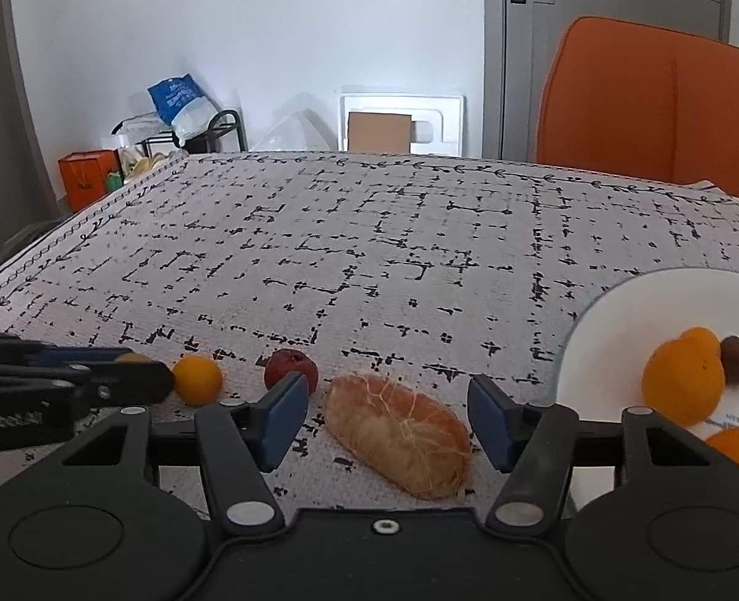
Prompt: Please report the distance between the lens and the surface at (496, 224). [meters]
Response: That's 0.320 meters.

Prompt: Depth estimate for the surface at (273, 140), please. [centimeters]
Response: I'd estimate 161.8 centimeters.

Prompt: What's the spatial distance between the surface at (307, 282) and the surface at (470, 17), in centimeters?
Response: 148.1 centimeters or so.

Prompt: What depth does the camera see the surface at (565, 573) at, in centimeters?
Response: 4.5 centimeters, roughly.

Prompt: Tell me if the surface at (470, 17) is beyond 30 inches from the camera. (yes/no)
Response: yes

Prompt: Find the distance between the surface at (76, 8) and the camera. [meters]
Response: Its depth is about 1.665 meters.

